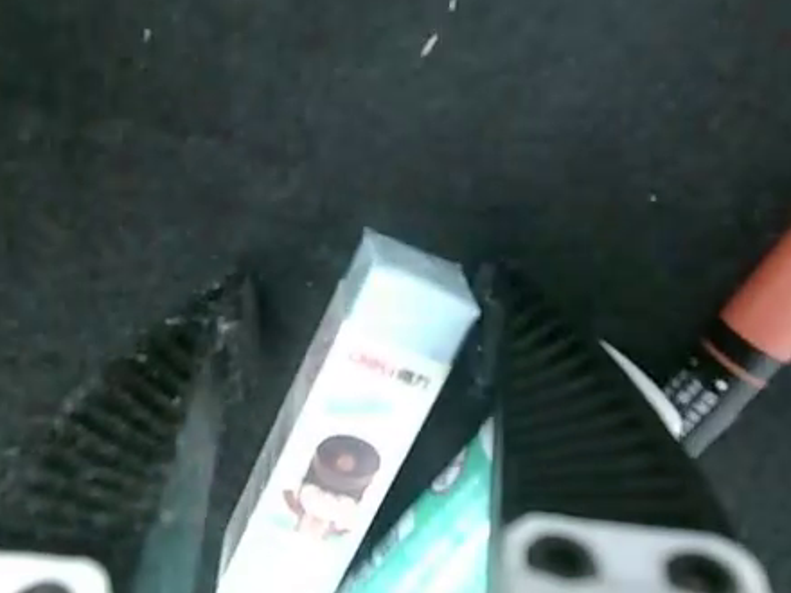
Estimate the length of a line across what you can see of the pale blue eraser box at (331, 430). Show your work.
True span ~ 2.1 cm
Endpoints: (282, 406), (401, 465)
Apparent span = sqrt((401 - 282)**2 + (465 - 406)**2) = 133 px
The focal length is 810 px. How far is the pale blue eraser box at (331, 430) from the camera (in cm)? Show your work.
Depth = focal length * true span / apparent span = 810 * 2.1 / 133 = 12.8 cm
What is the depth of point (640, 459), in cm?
9.1
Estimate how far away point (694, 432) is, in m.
0.13
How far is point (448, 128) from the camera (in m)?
0.11
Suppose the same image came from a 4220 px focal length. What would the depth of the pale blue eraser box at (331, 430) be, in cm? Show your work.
Depth = focal length * true span / apparent span = 4220 * 2.1 / 133 = 66.6 cm
